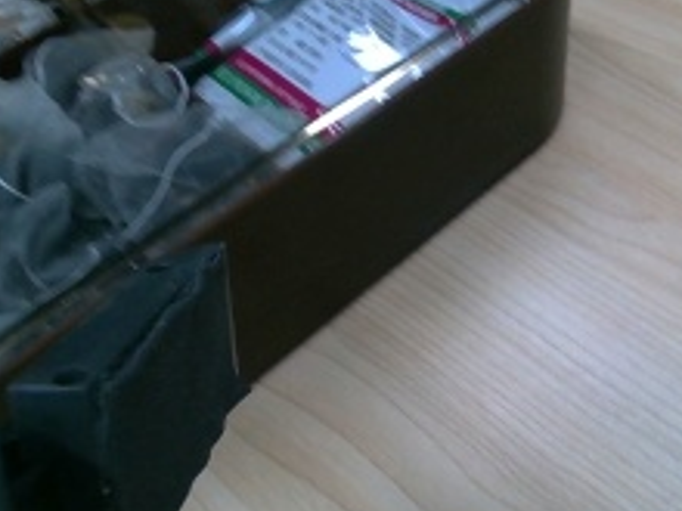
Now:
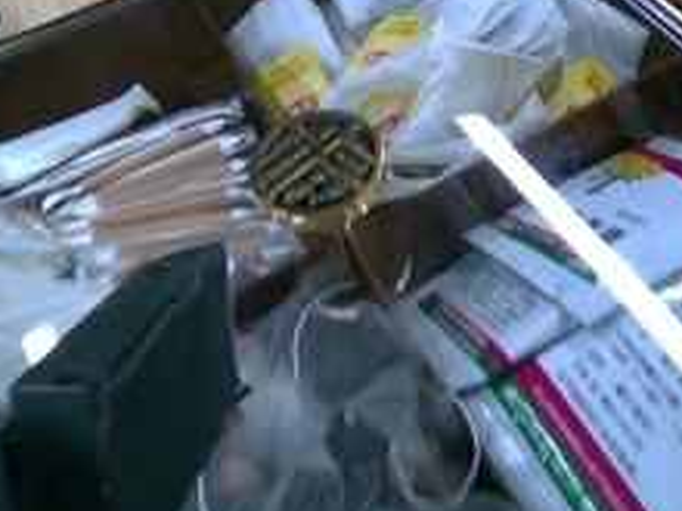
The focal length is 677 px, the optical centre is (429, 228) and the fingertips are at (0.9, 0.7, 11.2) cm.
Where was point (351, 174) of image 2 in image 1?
out of view
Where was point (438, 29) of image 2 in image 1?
out of view
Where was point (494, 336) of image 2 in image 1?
[208, 37]
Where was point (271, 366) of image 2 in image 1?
[19, 81]
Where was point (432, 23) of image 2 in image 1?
out of view
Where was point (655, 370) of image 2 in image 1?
[324, 25]
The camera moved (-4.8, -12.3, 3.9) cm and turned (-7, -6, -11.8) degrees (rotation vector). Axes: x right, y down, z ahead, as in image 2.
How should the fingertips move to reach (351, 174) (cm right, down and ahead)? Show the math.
Same point in image 1: out of view, so can't triangulate
Depth by eye ~ 15.6 cm
Right of the camera = (x - centre x) * depth / focal length = (351 - 429) * 15.6 / 677 = -1.8 cm
Down from the camera = (y - centre y) * depth / focal length = (174 - 228) * 15.6 / 677 = -1.2 cm
From the fingertips = (right, down, depth) - fingertips = (-1.8, -1.2, 15.6) - (0.9, 0.7, 11.2) = (-2.7, -1.9, 4.4) cm
Between the fingers? no
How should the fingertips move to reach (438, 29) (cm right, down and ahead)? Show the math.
Same point in image 1: out of view, so can't triangulate
Depth by eye ~ 21.8 cm
Right of the camera = (x - centre x) * depth / focal length = (438 - 429) * 21.8 / 677 = 0.3 cm
Down from the camera = (y - centre y) * depth / focal length = (29 - 228) * 21.8 / 677 = -6.4 cm
From the fingertips = (right, down, depth) - fingertips = (0.3, -6.4, 21.8) - (0.9, 0.7, 11.2) = (-0.6, -7.1, 10.6) cm
Between the fingers? no
